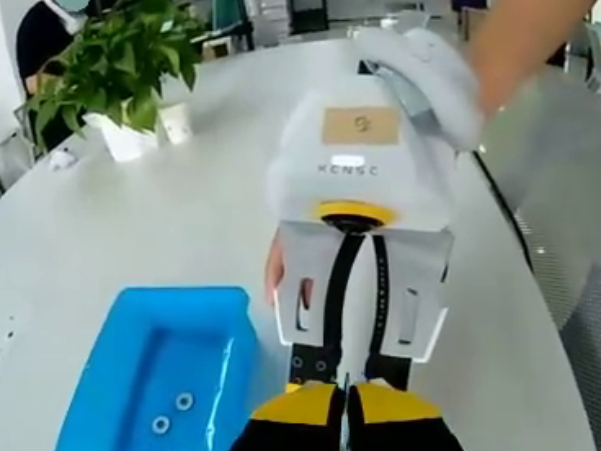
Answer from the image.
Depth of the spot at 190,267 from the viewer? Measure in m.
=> Approx. 0.356 metres
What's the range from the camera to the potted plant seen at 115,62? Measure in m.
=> Approx. 0.465 metres
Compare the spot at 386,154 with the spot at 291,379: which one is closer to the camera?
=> The spot at 386,154
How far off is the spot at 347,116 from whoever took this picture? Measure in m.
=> Approx. 0.108 metres
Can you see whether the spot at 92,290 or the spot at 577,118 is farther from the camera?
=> The spot at 92,290
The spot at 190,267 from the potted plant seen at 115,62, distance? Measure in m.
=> Approx. 0.380 metres
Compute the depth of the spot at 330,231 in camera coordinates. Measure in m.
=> Approx. 0.167 metres
